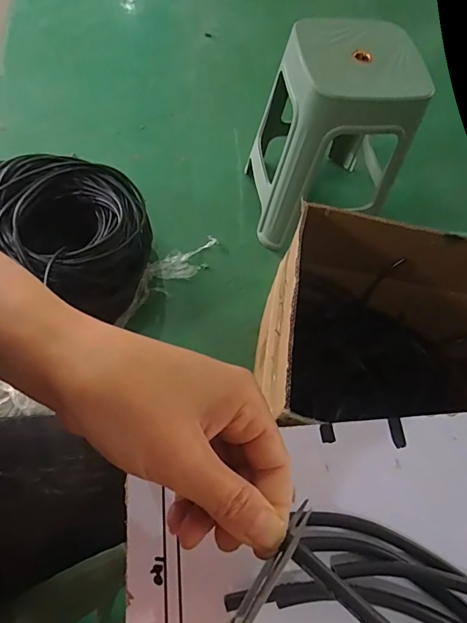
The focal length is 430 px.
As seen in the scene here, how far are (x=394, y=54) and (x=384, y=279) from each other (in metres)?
0.46

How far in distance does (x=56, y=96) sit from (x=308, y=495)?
1.53 m

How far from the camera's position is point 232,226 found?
1238 millimetres

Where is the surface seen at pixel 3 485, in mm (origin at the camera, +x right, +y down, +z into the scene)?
(-206, 156, 383)

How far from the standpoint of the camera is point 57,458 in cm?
40.9

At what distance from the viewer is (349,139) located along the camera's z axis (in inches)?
49.22

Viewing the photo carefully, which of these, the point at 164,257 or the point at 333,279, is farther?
the point at 164,257

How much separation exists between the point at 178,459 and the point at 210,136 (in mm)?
1412

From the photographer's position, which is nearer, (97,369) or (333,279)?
(97,369)

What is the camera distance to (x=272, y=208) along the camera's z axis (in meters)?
1.11

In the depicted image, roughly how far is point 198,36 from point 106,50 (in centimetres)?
33.3

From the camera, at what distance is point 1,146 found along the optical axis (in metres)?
1.35

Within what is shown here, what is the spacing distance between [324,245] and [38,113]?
1.11m

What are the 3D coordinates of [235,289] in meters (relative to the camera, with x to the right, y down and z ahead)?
(0.005, -0.060, 1.185)

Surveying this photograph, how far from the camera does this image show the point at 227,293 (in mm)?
1185

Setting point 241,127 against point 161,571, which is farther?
point 241,127

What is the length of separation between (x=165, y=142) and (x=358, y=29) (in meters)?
0.71

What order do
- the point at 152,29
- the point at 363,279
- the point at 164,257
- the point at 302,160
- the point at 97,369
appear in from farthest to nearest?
the point at 152,29
the point at 164,257
the point at 302,160
the point at 363,279
the point at 97,369

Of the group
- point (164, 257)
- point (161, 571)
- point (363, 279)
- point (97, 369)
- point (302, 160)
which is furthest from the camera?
point (164, 257)

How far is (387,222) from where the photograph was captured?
69.6 cm

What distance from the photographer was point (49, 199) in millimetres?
1034

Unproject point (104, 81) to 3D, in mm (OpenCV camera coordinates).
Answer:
(-435, -773, 1440)

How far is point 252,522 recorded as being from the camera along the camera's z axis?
0.18 metres
